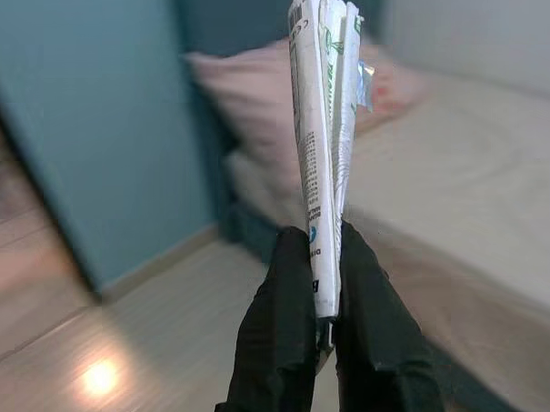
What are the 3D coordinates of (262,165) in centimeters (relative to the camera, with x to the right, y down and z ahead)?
(-3.1, -10.0, 90.5)

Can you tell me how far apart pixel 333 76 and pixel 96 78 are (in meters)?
0.91

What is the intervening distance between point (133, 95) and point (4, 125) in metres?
0.29

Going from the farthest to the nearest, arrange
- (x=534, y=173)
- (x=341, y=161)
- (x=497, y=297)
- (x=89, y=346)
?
(x=89, y=346), (x=534, y=173), (x=497, y=297), (x=341, y=161)

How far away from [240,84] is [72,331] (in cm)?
87.0

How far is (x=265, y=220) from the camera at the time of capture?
1.04 meters

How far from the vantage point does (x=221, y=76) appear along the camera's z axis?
86.9 cm

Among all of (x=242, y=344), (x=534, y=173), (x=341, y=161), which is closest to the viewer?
(x=242, y=344)

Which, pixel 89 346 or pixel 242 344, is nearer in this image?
pixel 242 344

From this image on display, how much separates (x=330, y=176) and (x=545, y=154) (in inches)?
40.19

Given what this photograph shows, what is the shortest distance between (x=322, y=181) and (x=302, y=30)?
5.9 centimetres

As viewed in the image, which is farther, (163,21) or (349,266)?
(163,21)

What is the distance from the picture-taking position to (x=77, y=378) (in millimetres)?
983

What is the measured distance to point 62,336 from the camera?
1.09 m

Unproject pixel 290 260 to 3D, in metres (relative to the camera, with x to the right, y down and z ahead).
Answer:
(0.003, 0.012, 0.080)

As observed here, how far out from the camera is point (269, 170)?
88.8cm

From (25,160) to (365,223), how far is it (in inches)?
31.07

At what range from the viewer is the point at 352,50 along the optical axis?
4.69 inches

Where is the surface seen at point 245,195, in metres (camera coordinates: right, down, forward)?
(-0.081, -0.028, 1.048)

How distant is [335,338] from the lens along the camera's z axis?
0.07 metres

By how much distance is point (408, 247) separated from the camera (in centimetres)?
70.6

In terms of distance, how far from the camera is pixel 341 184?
92mm

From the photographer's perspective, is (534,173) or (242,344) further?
(534,173)
